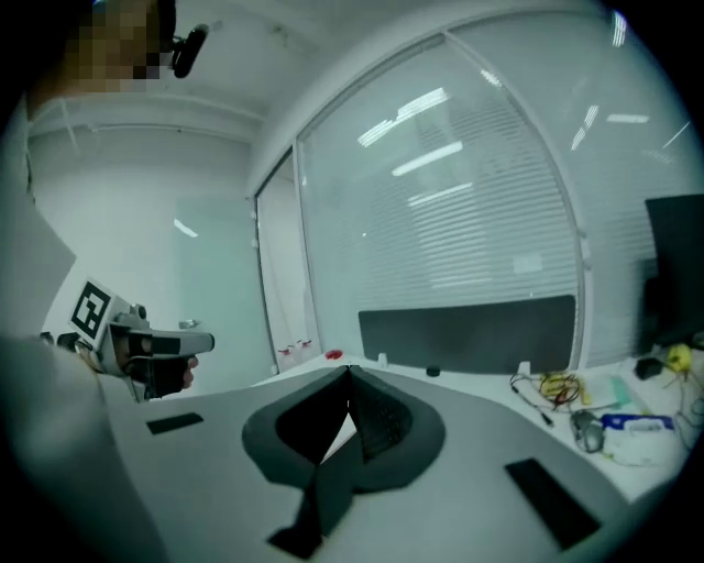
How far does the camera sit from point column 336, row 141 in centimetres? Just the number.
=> 80.2
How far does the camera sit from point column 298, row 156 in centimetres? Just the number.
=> 102.8
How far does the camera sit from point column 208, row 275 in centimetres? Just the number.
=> 130.6
